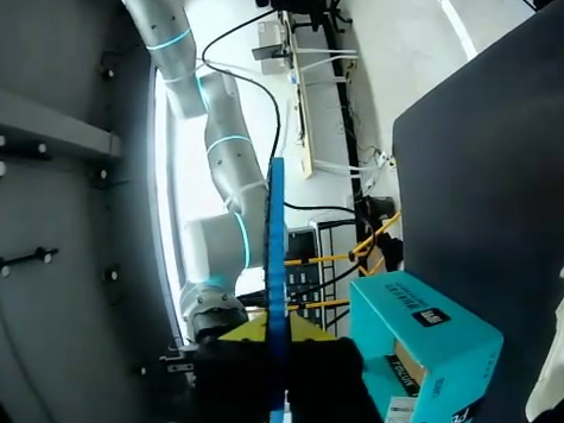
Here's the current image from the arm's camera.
Prompt: Hey, which is nearer the camera, point (352, 313) or point (134, 31)?
A. point (352, 313)
B. point (134, 31)
Response: A

Prompt: Which has the larger depth value, point (430, 275) or point (354, 103)?
A. point (430, 275)
B. point (354, 103)
Response: B

Prompt: Point (268, 115) is further than point (379, 37) by how much?
A. 208 centimeters
B. 124 centimeters
Response: B

Prompt: How far away does point (394, 406) sit from the point where this was shot?
A. 11 centimeters
B. 79 centimeters
C. 21 centimeters
D. 41 centimeters
Response: D

Prompt: If I drew a straight line from point (134, 31) to point (268, 115), how long would it be?
A. 279 centimeters
B. 588 centimeters
Response: A

